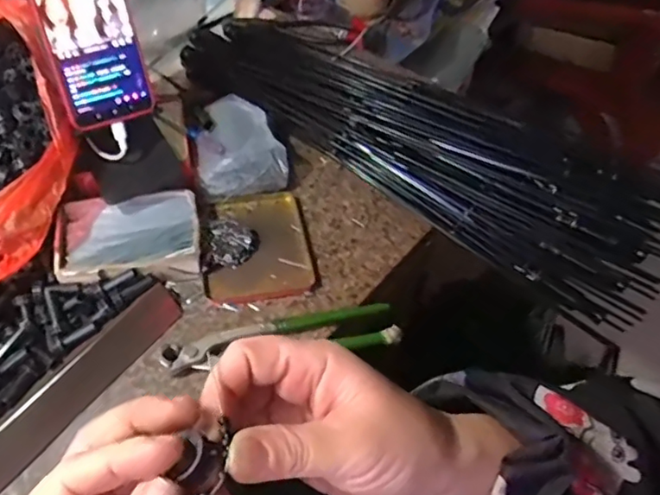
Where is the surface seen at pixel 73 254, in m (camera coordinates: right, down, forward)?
(-0.234, 0.006, 0.502)

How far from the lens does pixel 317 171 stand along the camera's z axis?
24.38 inches

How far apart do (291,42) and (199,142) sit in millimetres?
222

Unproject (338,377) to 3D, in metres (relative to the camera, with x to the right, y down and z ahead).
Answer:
(0.003, 0.054, 0.241)

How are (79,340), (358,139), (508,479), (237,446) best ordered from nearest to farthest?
(237,446) < (508,479) < (79,340) < (358,139)

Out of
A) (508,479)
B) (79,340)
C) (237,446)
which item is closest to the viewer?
(237,446)

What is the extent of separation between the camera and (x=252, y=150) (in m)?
0.571

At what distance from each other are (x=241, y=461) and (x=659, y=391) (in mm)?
259

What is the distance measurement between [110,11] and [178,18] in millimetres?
273

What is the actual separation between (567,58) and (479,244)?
1.134 m

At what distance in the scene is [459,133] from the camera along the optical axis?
0.613m

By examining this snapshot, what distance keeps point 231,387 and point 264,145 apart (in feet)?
1.272

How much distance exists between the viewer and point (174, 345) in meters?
0.468

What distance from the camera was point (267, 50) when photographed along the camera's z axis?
2.240 feet

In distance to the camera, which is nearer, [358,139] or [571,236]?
[571,236]

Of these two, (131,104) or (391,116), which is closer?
(131,104)

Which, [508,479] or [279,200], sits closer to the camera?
[508,479]

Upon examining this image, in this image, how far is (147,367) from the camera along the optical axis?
18.31 inches

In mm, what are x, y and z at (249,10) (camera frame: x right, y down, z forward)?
(-111, -324, 778)

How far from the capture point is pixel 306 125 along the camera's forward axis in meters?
0.610

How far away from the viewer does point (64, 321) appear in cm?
46.5

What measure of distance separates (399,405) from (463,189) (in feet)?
1.175

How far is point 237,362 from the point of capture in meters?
0.234
